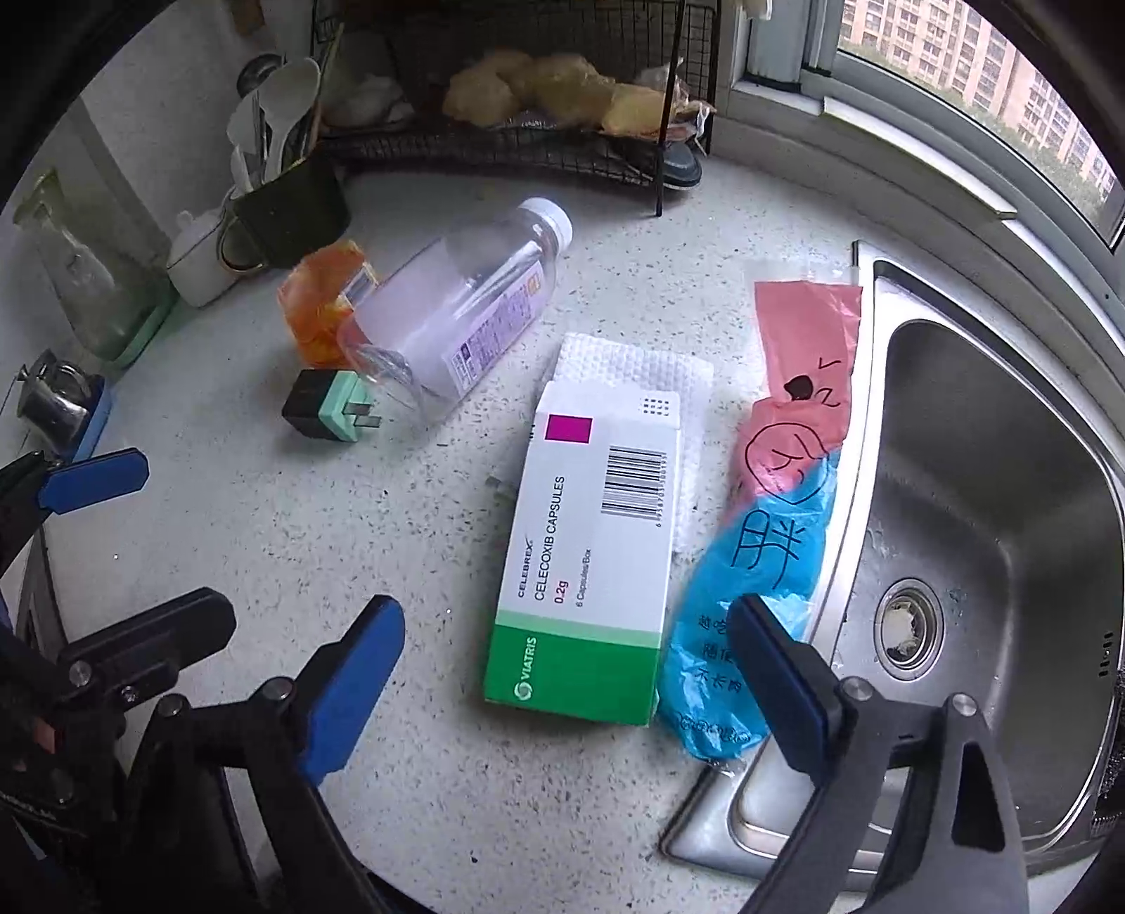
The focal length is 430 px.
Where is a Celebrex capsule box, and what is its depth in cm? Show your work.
Location: (583, 591)
Edges: (509, 541), (670, 560)
Apparent span = √((670 - 509)² + (560 - 541)²) = 162 px
True span ≈ 5.5 cm
Depth = focal length · true span / apparent span = 430 · 5.5 / 162 = 14.6 cm
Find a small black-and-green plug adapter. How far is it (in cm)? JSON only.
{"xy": [330, 404], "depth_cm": 17.9}
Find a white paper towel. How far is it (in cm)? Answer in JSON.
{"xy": [583, 356], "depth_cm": 19.7}
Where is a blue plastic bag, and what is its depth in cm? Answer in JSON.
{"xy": [767, 553], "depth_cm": 14.4}
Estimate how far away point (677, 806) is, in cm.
12.6
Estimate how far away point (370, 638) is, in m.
0.088
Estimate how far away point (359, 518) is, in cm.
18.3
